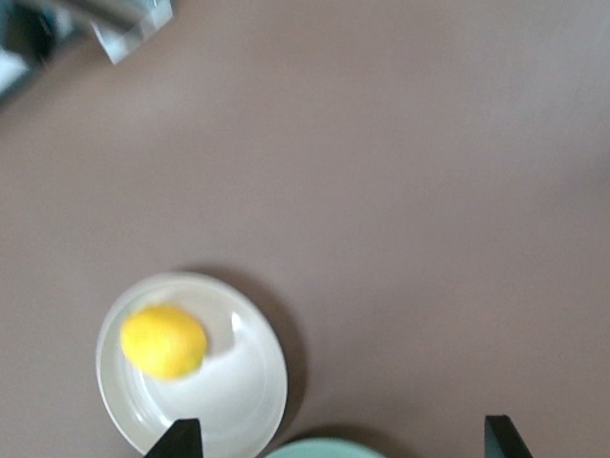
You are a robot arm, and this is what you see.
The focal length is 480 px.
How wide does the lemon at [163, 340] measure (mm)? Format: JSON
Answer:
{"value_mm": 75}
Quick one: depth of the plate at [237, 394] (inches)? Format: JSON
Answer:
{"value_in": 18.2}
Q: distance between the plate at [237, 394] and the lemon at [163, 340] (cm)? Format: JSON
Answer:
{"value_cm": 8.8}
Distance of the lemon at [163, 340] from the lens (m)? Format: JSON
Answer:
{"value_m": 0.430}
